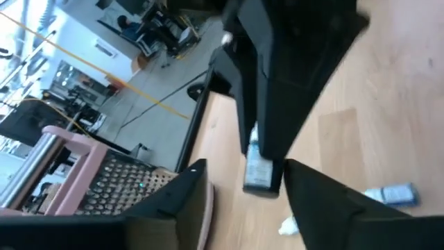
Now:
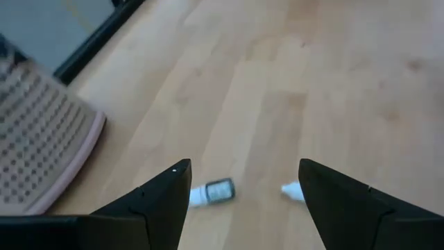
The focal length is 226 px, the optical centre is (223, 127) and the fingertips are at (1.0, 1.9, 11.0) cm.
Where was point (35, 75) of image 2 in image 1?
[164, 173]
